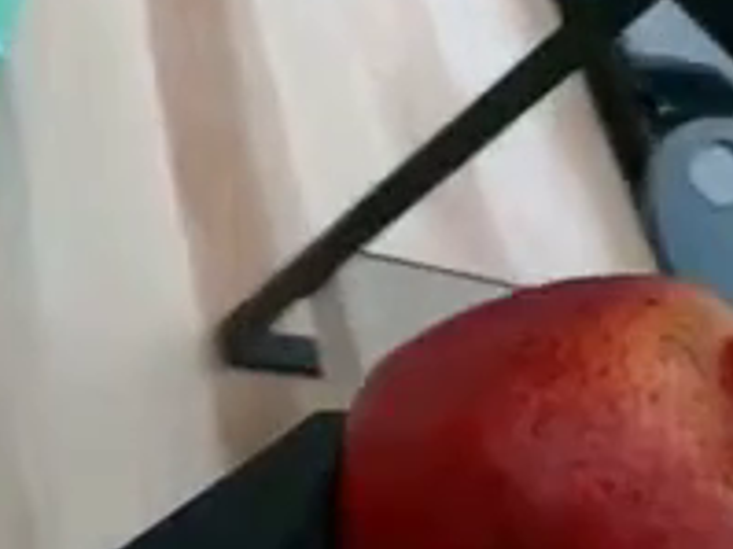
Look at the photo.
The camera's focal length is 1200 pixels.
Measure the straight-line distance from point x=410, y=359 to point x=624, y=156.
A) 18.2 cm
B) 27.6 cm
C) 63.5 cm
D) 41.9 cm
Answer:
D)
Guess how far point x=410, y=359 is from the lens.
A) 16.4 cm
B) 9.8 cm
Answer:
B)
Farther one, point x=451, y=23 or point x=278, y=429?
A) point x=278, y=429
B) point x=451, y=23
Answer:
B)
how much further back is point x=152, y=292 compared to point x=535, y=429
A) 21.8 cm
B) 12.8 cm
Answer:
A)
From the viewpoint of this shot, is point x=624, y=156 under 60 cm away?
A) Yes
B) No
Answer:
A)
